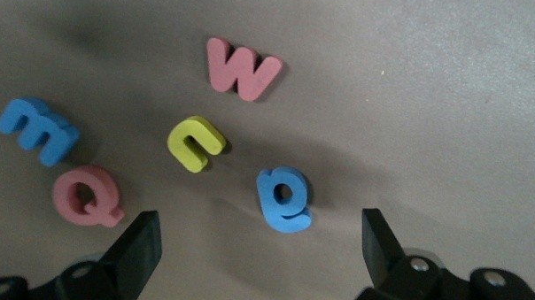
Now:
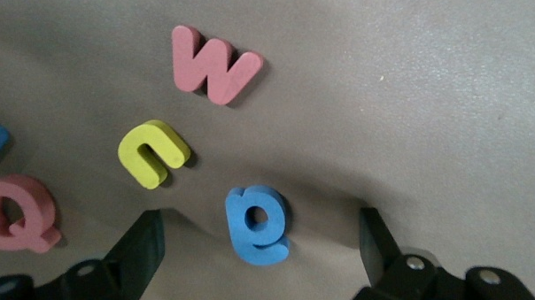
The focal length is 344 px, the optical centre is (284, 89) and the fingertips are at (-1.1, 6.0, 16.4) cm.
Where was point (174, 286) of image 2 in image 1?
[217, 253]
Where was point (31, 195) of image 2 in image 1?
[100, 181]
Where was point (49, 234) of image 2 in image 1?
[115, 212]
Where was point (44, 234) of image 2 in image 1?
[112, 212]
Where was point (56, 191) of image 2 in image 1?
[118, 177]
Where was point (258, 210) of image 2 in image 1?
[284, 186]
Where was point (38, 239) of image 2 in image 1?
[107, 216]
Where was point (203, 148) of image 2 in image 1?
[236, 137]
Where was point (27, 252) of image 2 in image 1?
[100, 227]
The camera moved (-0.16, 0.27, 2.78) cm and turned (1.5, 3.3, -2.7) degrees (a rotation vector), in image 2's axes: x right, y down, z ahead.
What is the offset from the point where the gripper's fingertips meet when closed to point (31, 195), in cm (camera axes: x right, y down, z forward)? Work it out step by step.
Match in image 1: (100, 181)
Lens distortion: small
Without the rotation = (100, 181) rotated by (-1.5, -3.3, 2.7) degrees = (68, 184)
Shift in x = 68 - 31 = 37 px
Pixels from centre = 68 - 284 = -216 px
Depth = (focal length * move right - pixels from centre * move ahead) / shift = (344 * (-0.16) - (-216) * 2.78) / 37 = (-55.04 - (-600.48)) / 37 = 545.44 / 37 = 14.7 cm
Right of the camera: about -11.0 cm
Down from the camera: about 4.6 cm
Offset = (right, down, depth) - fingertips = (-11.0, 4.6, 14.7) - (-1.1, 6.0, 16.4) = (-9.9, -1.4, -1.7) cm
Would closing now pinch that exact spot? no
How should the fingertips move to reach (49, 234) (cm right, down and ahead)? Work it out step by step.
Match in image 1: (115, 212)
Lens distortion: small
Without the rotation = (115, 212) rotated by (-1.5, -3.3, 2.7) degrees = (82, 217)
Shift in x = 82 - 49 = 33 px
Pixels from centre = 82 - 284 = -202 px
Depth = (focal length * move right - pixels from centre * move ahead) / shift = (344 * (-0.16) - (-202) * 2.78) / 33 = (-55.04 - (-561.56)) / 33 = 506.52 / 33 = 15.3 cm
Right of the camera: about -10.6 cm
Down from the camera: about 6.5 cm
Offset = (right, down, depth) - fingertips = (-10.6, 6.5, 15.3) - (-1.1, 6.0, 16.4) = (-9.5, 0.5, -1.1) cm
Would closing now pinch that exact spot? no
